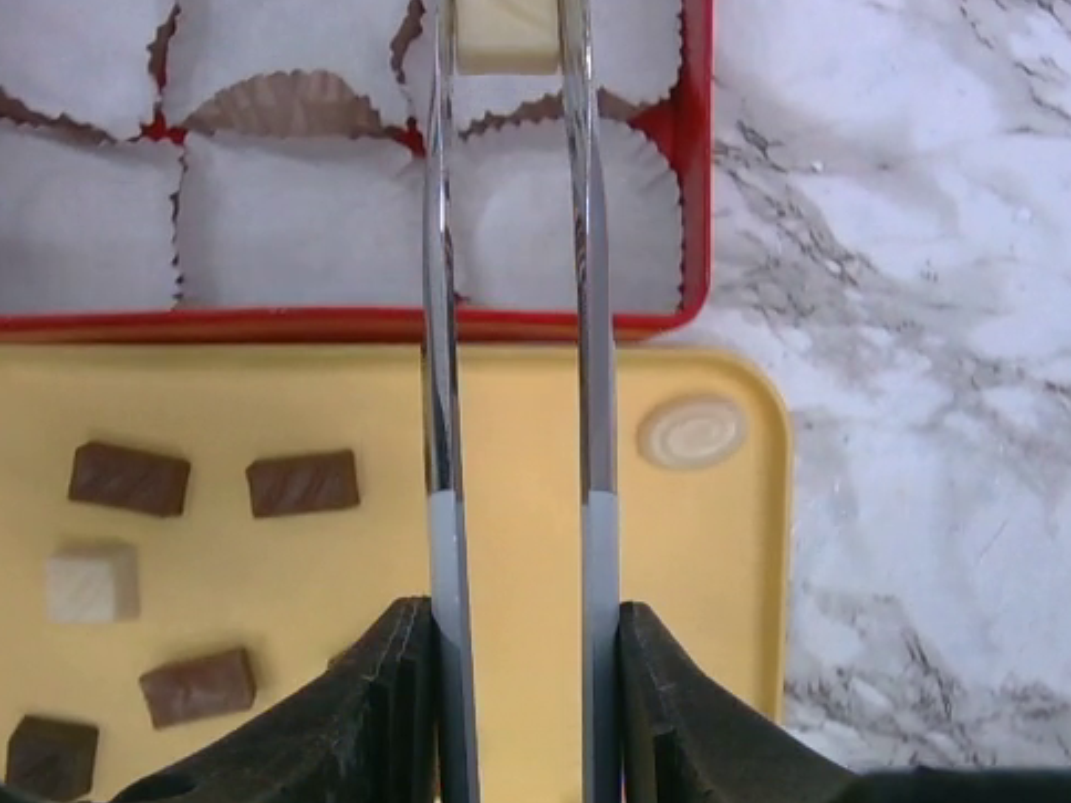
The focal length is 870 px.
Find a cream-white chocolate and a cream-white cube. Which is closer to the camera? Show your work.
Cream-white chocolate: at (505, 14), depth ≈ 15.7 cm
Cream-white cube: at (91, 582), depth ≈ 29.5 cm
Compare the depths: 15.7 < 29.5
Closer to the camera: cream-white chocolate
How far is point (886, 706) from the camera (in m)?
0.34
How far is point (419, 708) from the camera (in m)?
0.12
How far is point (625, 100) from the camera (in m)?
0.27
